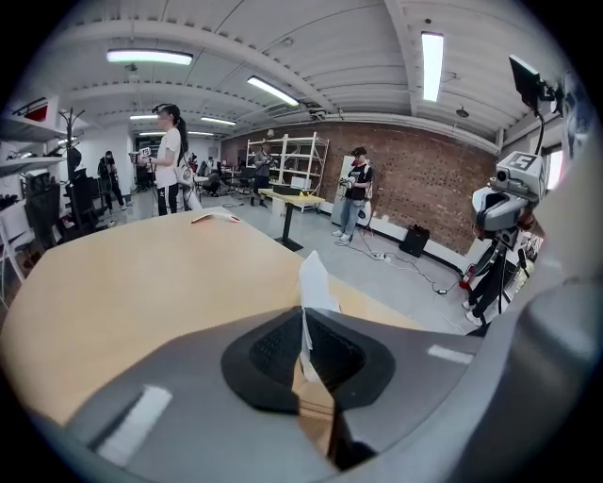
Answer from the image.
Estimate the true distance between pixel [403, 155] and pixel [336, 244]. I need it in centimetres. 245.2 centimetres.
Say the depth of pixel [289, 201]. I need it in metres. 1.398 metres.
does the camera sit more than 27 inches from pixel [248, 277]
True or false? False.
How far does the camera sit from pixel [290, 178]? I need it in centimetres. 413.8 centimetres.
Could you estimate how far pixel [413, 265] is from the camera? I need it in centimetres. 205.8 centimetres.
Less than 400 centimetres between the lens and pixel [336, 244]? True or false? True.
